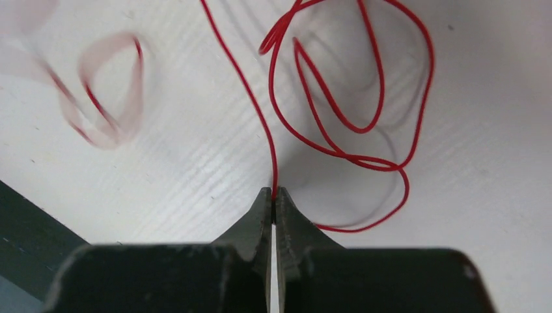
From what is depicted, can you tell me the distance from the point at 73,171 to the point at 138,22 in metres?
0.116

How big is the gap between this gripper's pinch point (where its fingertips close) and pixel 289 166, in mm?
16

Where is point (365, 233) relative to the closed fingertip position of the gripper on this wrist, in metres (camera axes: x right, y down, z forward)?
(0.052, 0.024, 0.010)

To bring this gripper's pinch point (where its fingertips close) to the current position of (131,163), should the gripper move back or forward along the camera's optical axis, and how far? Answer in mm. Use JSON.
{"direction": "forward", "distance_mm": 23}

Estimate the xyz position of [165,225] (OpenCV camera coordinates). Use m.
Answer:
(-0.077, 0.046, 0.192)

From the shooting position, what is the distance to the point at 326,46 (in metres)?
0.120

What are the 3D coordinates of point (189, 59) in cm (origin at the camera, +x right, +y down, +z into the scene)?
(-4.2, -4.8, 13.5)

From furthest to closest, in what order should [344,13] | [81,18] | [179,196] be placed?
[179,196] > [81,18] > [344,13]

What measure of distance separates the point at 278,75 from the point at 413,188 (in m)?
0.087

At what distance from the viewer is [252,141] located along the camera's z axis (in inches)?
5.83

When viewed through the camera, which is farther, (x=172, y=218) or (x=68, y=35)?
(x=172, y=218)

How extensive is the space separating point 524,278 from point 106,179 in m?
0.254

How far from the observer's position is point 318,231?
8.6 cm

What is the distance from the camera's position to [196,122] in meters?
0.150

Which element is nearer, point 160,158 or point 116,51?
point 116,51

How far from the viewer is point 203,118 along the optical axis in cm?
14.8

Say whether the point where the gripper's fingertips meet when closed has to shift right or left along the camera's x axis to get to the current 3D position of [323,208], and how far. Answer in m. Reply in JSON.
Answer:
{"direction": "right", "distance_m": 0.027}

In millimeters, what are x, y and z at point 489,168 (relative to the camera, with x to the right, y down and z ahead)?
(98, 4, 128)

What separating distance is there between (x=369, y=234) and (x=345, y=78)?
0.089 metres

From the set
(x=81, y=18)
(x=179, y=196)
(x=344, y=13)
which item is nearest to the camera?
(x=344, y=13)

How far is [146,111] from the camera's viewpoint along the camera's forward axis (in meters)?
0.153

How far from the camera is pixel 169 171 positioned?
16.9 cm

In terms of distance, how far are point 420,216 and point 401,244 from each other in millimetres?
22

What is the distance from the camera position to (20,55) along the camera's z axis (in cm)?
15.4

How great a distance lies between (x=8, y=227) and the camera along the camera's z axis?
0.234m

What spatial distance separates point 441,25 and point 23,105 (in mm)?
228

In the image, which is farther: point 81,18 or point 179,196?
point 179,196
